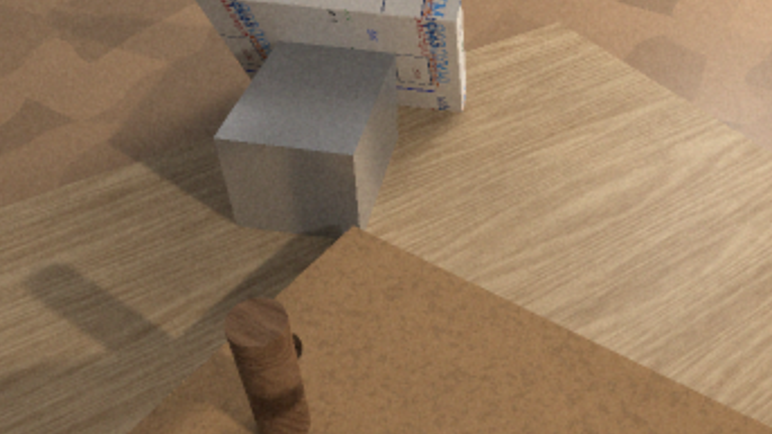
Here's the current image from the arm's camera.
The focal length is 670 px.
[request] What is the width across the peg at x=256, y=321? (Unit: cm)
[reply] 1.7
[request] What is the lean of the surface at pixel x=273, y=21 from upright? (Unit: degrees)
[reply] 31
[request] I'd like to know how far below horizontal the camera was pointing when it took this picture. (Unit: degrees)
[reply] 42
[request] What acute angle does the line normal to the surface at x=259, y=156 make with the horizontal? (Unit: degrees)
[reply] 1
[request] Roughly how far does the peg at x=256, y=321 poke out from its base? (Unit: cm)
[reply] 5.3
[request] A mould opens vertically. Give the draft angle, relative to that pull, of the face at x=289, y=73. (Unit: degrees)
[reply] 90
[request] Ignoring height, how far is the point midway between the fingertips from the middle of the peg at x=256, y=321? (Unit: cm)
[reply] 8.0
